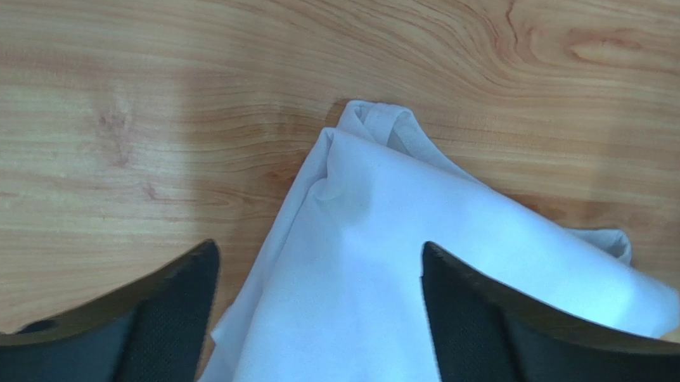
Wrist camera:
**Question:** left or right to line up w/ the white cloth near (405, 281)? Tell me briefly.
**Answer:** For the white cloth near (405, 281), it's right.

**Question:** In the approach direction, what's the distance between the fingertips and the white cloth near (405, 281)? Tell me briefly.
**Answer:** That'd be 0.02 metres.

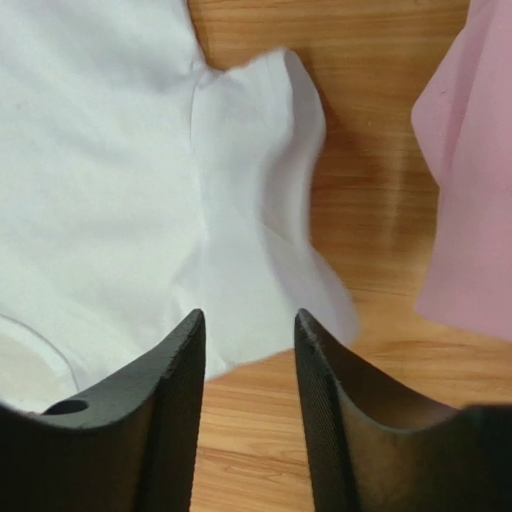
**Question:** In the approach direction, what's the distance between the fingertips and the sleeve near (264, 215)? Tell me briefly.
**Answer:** That'd be 0.09 metres.

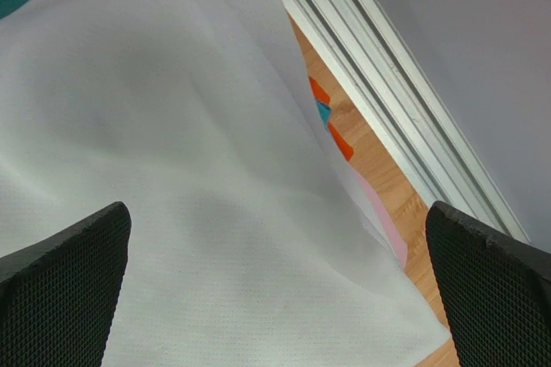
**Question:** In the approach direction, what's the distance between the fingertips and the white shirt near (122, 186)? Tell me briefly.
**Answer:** That'd be 0.02 metres.

